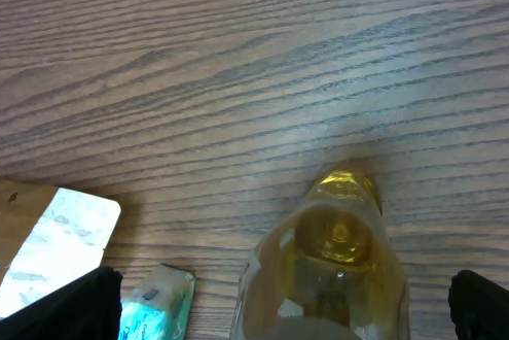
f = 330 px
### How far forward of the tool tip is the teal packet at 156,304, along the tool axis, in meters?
Approximately 0.058 meters

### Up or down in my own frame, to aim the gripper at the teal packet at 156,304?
Down

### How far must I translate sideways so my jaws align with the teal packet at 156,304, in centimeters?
Left: 7.4 centimeters

